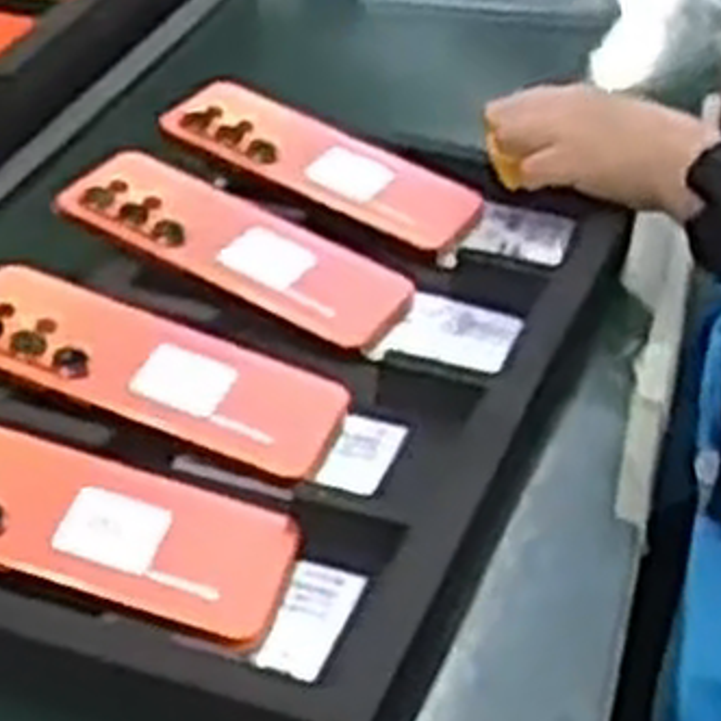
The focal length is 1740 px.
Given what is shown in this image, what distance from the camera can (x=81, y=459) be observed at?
659 millimetres

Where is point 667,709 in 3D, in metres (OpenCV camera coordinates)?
(0.172, 0.196, 0.983)

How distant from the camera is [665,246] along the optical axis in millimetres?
945

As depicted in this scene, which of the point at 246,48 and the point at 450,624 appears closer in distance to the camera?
the point at 450,624

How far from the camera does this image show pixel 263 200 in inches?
34.80

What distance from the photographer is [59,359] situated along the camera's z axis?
72.0 centimetres

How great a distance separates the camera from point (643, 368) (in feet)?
2.727

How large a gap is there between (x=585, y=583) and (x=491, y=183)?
1.018 feet

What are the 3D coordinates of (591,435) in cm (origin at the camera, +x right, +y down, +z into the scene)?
(10.2, 3.4, 78.1)

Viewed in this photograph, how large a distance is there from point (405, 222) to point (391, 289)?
0.059 meters

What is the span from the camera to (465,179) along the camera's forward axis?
3.086 feet

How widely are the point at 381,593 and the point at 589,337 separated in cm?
26.1

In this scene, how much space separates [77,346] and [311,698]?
0.705 ft

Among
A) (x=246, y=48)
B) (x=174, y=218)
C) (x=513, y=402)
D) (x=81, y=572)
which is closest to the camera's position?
(x=81, y=572)

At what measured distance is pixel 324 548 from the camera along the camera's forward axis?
2.183ft

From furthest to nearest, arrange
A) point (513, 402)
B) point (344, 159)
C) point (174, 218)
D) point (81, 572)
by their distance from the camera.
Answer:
point (344, 159)
point (174, 218)
point (513, 402)
point (81, 572)

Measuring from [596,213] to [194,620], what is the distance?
36.3cm

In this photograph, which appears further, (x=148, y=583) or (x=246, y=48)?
(x=246, y=48)

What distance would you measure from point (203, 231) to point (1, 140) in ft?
0.440

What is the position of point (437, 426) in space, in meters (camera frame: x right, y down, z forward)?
(0.033, 0.028, 0.746)

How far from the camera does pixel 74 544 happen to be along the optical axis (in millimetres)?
628

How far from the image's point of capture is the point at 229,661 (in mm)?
602
